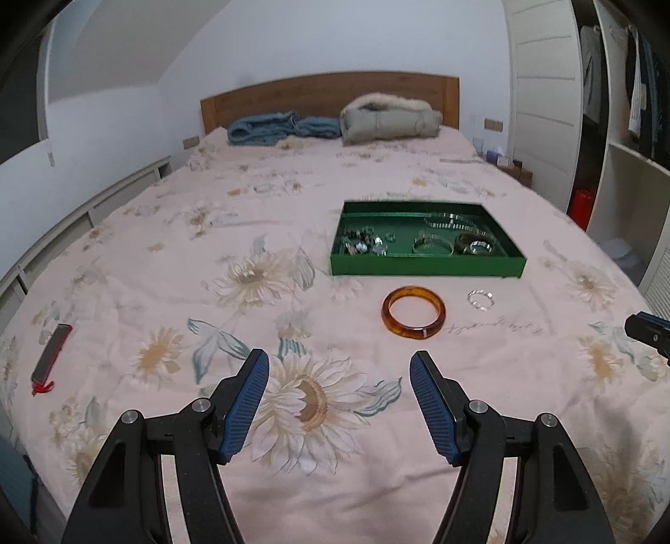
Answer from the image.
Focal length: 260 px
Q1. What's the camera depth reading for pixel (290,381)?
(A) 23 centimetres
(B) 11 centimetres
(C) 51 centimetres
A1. (A) 23 centimetres

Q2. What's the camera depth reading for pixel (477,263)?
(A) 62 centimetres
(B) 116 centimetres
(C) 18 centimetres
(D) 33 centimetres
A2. (D) 33 centimetres

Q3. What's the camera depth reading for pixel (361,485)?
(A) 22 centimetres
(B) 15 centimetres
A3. (B) 15 centimetres

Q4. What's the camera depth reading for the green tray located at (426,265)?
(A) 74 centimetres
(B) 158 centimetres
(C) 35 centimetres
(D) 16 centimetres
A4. (C) 35 centimetres

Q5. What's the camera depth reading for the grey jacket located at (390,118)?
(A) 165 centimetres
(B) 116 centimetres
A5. (B) 116 centimetres

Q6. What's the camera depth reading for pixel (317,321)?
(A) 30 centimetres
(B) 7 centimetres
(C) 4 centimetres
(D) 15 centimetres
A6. (A) 30 centimetres

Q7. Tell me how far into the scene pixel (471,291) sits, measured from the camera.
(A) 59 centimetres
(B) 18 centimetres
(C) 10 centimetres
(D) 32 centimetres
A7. (D) 32 centimetres

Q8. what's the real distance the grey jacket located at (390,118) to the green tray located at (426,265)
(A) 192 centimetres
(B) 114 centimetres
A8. (B) 114 centimetres

